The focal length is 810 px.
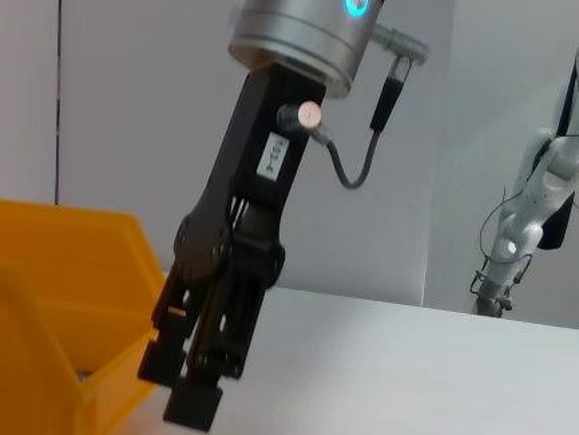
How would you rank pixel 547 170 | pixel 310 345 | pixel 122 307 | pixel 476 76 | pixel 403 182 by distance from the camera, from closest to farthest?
pixel 122 307, pixel 310 345, pixel 403 182, pixel 547 170, pixel 476 76

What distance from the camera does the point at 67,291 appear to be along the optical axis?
0.50m

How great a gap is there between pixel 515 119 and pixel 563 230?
451 mm

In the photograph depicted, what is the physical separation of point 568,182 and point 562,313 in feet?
2.40

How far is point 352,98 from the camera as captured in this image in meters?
0.80

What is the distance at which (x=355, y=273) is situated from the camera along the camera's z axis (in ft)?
2.69

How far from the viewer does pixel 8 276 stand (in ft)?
1.18

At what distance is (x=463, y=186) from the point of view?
240.5 cm

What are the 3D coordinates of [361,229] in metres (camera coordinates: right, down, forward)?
(0.072, 0.012, 0.813)

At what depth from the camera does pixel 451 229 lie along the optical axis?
243.5 centimetres

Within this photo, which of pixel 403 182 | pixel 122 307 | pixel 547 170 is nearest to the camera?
pixel 122 307

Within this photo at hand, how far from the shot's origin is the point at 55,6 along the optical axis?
2.745 ft

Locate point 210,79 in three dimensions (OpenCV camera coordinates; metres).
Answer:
(-0.080, -0.139, 0.825)

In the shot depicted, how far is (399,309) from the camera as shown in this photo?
76.9cm

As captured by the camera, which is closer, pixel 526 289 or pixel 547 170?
pixel 547 170

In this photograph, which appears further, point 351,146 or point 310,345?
point 351,146

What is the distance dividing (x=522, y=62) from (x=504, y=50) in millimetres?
59

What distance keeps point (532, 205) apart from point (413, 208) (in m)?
1.16

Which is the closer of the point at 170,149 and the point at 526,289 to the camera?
the point at 170,149

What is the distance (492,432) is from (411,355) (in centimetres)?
13.5

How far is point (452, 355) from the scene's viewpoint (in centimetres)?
65.1

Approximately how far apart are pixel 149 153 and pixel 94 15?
5.90 inches

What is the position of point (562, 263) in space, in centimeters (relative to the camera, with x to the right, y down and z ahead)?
(80.2, 13.4, 240.6)
